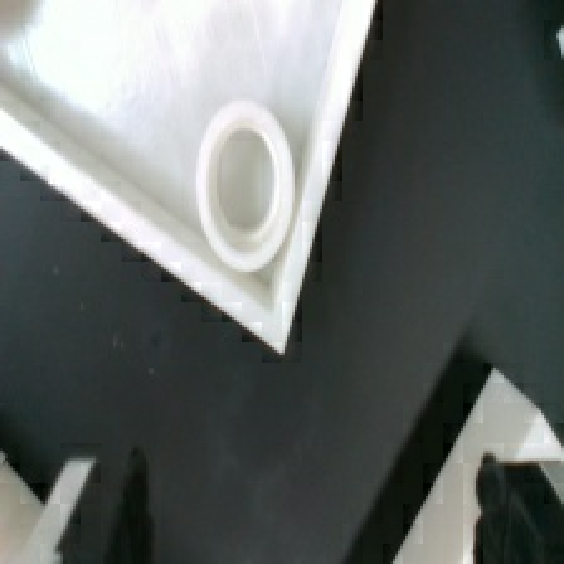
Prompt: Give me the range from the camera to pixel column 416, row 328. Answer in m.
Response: Around 0.175 m.

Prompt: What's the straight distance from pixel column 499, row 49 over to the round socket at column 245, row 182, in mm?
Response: Somewhere around 109 mm.

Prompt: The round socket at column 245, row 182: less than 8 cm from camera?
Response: Nope

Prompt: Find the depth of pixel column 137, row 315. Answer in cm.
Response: Somewhere near 16.3 cm.

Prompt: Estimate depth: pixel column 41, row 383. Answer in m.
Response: About 0.162 m from the camera.

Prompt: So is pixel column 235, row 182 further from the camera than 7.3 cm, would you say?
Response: Yep

